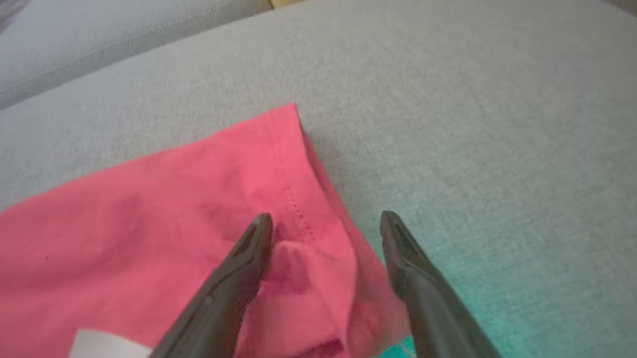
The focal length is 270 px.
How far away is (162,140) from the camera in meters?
0.17

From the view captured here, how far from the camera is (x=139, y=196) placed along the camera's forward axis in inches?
4.78

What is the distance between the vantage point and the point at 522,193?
0.394ft

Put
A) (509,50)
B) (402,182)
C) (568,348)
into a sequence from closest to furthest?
(568,348) < (402,182) < (509,50)

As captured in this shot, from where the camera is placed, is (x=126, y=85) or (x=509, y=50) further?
(x=126, y=85)

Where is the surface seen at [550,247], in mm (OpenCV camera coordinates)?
(96, 28, 104)

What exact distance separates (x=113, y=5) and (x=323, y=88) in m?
0.48

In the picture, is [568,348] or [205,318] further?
[568,348]

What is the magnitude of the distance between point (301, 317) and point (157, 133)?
0.503ft

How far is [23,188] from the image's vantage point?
0.17m

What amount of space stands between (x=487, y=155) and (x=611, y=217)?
56 millimetres

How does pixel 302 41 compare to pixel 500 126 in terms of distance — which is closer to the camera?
pixel 500 126

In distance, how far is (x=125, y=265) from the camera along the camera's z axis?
112 millimetres

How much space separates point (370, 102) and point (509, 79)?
87mm

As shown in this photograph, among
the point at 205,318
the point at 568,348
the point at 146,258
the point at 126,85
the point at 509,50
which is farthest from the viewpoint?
the point at 126,85

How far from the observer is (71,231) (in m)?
0.12

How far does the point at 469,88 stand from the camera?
6.50 inches

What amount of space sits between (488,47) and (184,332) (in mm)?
236

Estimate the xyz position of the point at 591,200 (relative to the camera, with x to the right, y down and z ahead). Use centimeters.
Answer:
(12.2, 0.9, 11.3)

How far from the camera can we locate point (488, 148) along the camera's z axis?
0.14 metres

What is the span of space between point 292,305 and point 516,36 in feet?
0.77

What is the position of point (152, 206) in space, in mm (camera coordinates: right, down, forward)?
(-74, 12, 120)

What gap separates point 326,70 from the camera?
0.20 metres
